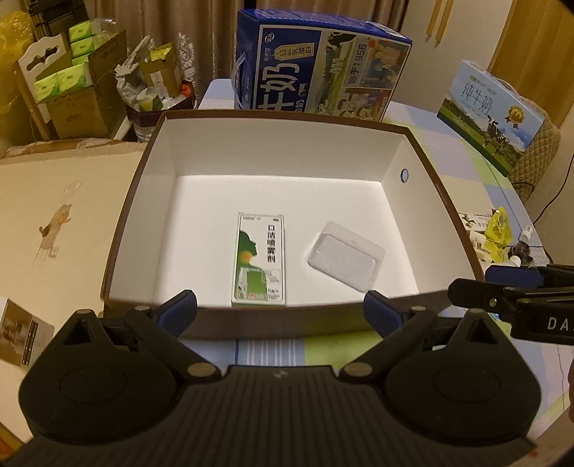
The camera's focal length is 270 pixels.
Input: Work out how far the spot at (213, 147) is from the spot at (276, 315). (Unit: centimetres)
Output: 25.5 centimetres.
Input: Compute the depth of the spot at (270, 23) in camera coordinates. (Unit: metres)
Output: 0.262 metres.
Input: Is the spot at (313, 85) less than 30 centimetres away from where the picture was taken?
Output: Nope.
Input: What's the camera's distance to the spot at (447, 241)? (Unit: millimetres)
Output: 268 millimetres.
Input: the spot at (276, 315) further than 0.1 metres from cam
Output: Yep.
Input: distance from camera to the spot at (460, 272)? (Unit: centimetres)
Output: 24.2 centimetres.
